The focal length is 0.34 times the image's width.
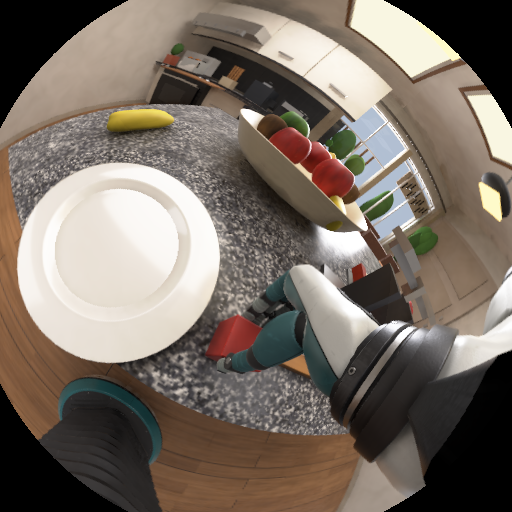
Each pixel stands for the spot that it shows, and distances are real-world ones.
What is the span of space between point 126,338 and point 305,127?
0.705 m

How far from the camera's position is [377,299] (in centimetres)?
25.6

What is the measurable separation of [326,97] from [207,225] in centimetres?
297.8

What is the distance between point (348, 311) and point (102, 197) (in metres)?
0.312

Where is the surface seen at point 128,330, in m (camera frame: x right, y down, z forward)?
(-0.127, 0.074, 0.127)

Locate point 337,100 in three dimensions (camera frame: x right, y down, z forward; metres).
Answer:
(1.160, -2.213, 1.538)

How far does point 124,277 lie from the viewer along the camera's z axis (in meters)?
0.157

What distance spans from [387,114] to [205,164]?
12.916 feet

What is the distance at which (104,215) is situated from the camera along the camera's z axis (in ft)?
0.549

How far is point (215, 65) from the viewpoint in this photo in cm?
166.3

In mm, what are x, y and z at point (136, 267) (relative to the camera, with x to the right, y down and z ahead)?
(-143, 14, 172)

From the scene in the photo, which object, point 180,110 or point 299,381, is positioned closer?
point 299,381

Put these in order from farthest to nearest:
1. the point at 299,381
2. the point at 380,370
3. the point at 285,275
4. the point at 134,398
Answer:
1. the point at 134,398
2. the point at 299,381
3. the point at 285,275
4. the point at 380,370

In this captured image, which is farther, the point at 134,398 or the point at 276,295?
the point at 134,398

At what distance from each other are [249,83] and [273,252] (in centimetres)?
401.9

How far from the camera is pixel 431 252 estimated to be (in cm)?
220.4

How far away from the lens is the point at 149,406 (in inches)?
20.93

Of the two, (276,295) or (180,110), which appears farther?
(180,110)

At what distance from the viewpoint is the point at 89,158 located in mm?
176

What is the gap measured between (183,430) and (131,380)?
43.8cm

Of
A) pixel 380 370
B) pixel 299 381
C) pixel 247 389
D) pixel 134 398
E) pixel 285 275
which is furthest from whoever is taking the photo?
pixel 134 398

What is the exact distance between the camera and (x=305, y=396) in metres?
0.213

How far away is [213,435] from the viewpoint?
0.646 meters
